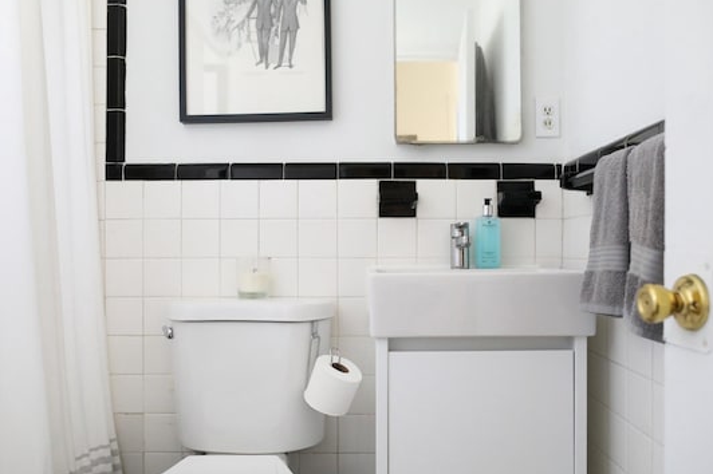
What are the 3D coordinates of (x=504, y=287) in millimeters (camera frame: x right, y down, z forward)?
(338, 115, 1319)

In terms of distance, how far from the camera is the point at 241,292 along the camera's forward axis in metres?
1.71

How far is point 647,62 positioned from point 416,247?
805 millimetres

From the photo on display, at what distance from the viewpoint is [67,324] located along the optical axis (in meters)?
1.57

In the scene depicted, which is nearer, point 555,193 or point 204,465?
point 204,465

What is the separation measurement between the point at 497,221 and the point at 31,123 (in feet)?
4.13

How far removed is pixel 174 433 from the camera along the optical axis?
1.79 meters

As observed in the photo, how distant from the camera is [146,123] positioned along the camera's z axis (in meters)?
1.83

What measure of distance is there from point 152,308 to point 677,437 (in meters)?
1.54

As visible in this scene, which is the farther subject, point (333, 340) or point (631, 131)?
point (333, 340)

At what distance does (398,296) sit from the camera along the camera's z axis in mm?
1328

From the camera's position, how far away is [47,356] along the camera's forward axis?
143 cm

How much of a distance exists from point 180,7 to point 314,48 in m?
0.43

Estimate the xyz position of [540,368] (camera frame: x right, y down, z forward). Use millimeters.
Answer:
(434, 311, 1354)

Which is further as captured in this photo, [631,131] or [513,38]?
[513,38]

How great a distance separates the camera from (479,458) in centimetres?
135

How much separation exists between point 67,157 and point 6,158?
0.38 metres

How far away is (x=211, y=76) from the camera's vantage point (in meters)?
1.81

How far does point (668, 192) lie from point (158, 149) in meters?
1.55

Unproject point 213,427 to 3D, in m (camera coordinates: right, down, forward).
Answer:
(-0.38, 0.51, 1.55)

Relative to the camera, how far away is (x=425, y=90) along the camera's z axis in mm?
1769
